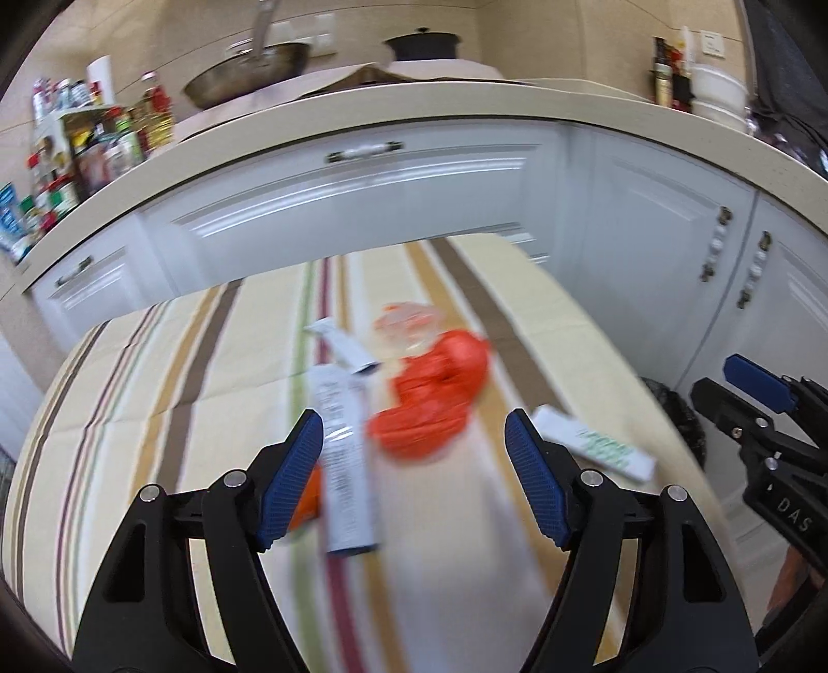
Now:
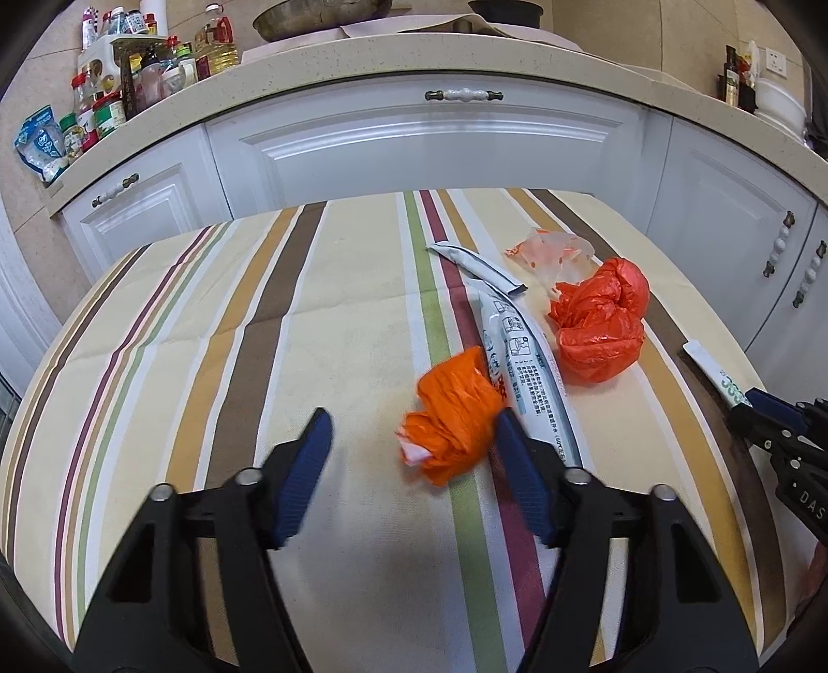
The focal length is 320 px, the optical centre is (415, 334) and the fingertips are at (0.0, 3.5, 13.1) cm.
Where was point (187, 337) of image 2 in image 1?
[133, 418]
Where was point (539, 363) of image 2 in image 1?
[351, 447]
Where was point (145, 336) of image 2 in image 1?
[107, 414]
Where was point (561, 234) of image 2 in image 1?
[408, 308]
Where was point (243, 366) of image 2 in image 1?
[170, 444]
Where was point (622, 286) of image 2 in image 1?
[447, 362]
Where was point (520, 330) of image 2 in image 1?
[340, 417]
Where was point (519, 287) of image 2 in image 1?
[368, 366]
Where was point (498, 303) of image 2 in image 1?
[328, 391]
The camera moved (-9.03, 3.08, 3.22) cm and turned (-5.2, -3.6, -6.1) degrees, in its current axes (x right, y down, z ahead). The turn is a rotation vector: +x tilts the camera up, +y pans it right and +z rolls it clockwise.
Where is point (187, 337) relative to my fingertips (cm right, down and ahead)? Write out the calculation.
Match in image 1: (133, 418)
Lens distortion: too large to triangulate
Depth by eye: about 20.9 cm
Right of the camera: about -18.3 cm
Down from the camera: about 0.3 cm
From the fingertips = (right, down, depth) - fingertips = (-18.3, 0.3, 20.9) - (0.0, 3.5, 13.1) = (-18.3, -3.2, 7.8) cm
Between the fingers? no
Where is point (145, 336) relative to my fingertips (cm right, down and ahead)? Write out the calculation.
Match in image 1: (107, 414)
Lens distortion: too large to triangulate
Depth by eye: about 21.4 cm
Right of the camera: about -24.6 cm
Down from the camera: about 0.2 cm
From the fingertips = (right, down, depth) - fingertips = (-24.6, 0.2, 21.4) - (0.0, 3.5, 13.1) = (-24.6, -3.3, 8.3) cm
Between the fingers? no
